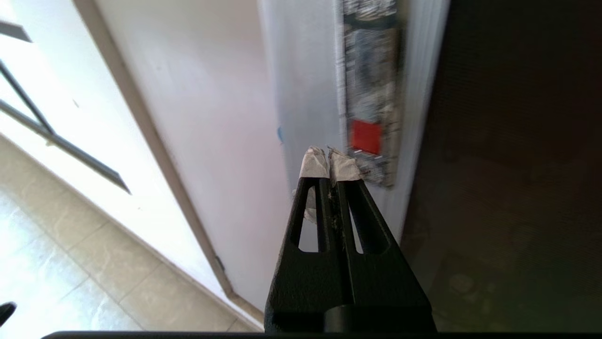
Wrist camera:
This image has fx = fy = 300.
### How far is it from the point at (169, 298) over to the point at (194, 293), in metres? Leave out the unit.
0.14

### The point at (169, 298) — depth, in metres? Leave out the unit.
1.60

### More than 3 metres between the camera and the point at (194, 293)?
no

